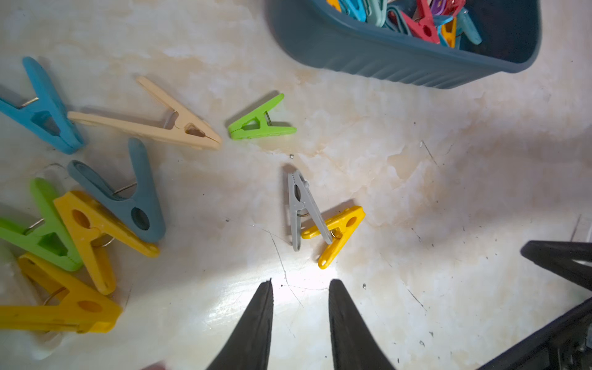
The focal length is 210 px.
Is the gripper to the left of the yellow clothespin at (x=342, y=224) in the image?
yes
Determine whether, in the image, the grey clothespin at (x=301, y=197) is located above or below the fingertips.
above
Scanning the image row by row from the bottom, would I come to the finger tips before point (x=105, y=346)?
no
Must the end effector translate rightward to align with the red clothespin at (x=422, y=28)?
yes
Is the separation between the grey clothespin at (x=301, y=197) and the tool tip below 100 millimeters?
yes
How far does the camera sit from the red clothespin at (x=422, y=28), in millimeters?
188
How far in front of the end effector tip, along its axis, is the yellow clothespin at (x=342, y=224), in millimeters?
69
